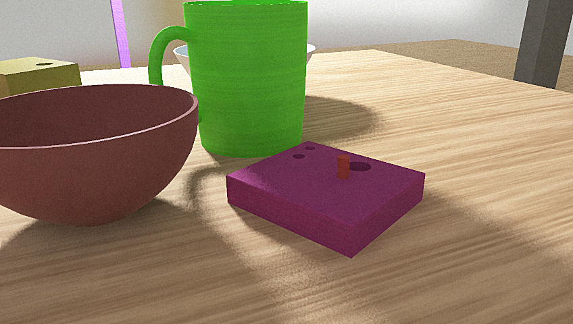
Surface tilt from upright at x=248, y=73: 1°
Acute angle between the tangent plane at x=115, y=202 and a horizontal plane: 52°
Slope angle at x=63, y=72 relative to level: 90°
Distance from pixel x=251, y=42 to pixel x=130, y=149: 137 millimeters
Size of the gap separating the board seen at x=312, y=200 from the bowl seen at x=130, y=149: 25 millimeters
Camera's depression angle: 23°
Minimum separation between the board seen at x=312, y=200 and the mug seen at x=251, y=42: 28 millimeters
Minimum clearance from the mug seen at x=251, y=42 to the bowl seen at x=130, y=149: 16 millimeters
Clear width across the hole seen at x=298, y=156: 9 millimeters
